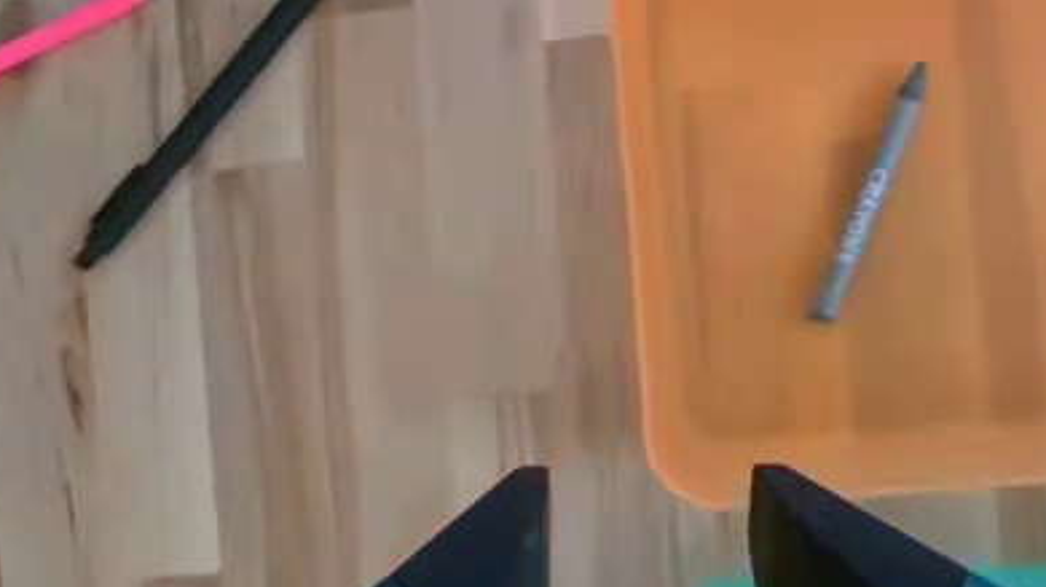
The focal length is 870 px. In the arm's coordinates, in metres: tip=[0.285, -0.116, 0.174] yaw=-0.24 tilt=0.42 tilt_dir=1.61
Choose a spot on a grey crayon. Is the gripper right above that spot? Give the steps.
Grey crayon: at (824, 309)
Spot straight below the gripper: (680, 430)
Offset right in the picture ~ 0.047 m
Offset up in the picture ~ 0.040 m
Picture right, in the arm's axes = (cos(yaw), sin(yaw)) = (cos(-0.24), sin(-0.24)) = (0.971, -0.238)
Picture up, in the arm's axes = (-sin(yaw), cos(yaw)) = (0.238, 0.971)
Move = offset right * picture right + offset up * picture up = 0.047 * (0.971, -0.238) + 0.040 * (0.238, 0.971) = (0.055, 0.028) m
Target = tip + move = (0.285, -0.116) + (0.055, 0.028) = (0.340, -0.088) m
Length of the move = sqrt(0.055**2 + 0.028**2) = 0.062 m
Lined up (within 0.02 m)? 0.062 >= 0.02, so no
